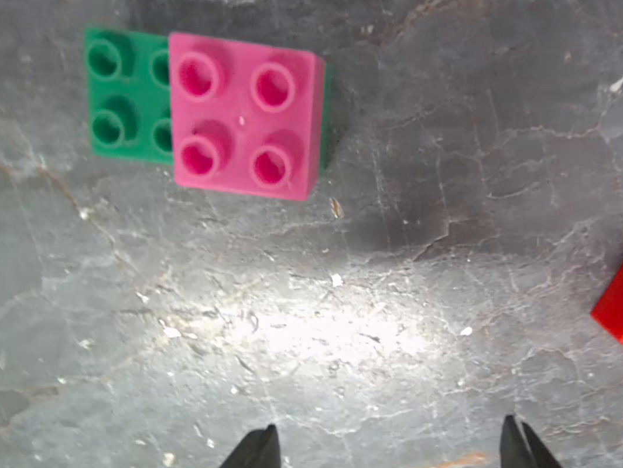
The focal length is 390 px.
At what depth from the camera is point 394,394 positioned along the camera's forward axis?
0.500 ft

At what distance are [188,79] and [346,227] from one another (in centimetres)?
6.6

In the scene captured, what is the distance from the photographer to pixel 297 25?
0.124 metres

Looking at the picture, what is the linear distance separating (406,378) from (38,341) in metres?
0.138

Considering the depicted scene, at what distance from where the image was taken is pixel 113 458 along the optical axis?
17.7 cm

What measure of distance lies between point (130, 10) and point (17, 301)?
4.10 inches

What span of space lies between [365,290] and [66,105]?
0.366ft

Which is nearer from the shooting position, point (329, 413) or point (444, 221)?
point (444, 221)

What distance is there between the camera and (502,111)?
120 mm

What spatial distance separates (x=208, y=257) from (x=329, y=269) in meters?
0.043

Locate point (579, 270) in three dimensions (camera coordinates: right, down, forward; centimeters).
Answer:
(9.9, 1.2, 12.9)

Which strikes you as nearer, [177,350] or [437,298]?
[437,298]

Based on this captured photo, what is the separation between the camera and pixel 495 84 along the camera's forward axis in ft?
0.389

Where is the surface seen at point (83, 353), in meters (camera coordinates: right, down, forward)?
(-0.083, 0.042, 0.166)

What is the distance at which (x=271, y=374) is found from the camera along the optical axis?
0.157 metres

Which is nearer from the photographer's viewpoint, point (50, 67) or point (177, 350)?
point (50, 67)

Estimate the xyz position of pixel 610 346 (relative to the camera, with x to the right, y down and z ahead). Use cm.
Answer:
(11.7, 4.1, 13.4)

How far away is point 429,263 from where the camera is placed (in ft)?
0.449

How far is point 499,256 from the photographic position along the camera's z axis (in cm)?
13.2

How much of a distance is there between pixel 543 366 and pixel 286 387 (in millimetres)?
102

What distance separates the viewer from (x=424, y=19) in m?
0.118
